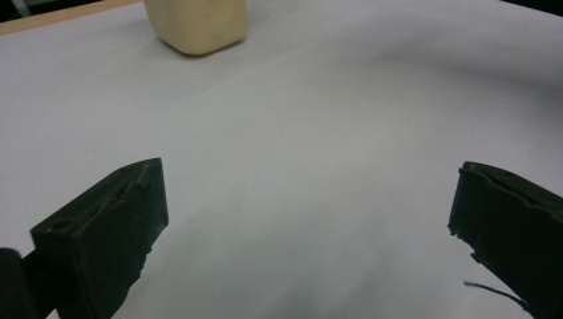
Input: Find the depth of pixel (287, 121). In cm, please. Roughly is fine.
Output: 23 centimetres
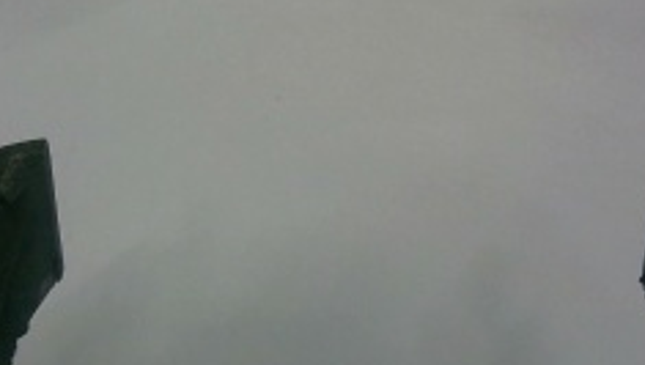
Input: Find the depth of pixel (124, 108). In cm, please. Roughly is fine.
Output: 20 centimetres
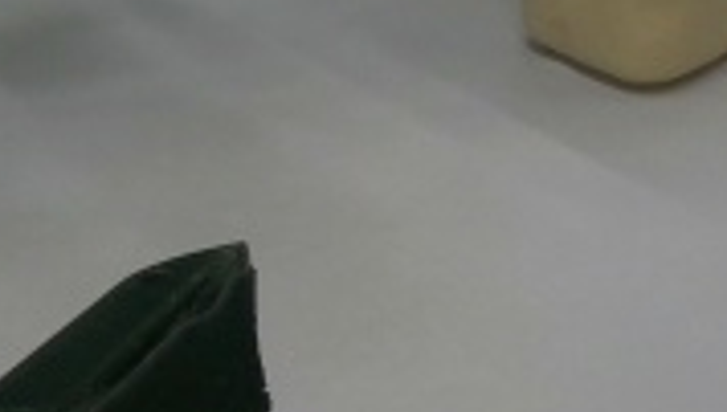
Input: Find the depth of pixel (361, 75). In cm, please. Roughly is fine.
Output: 37 centimetres
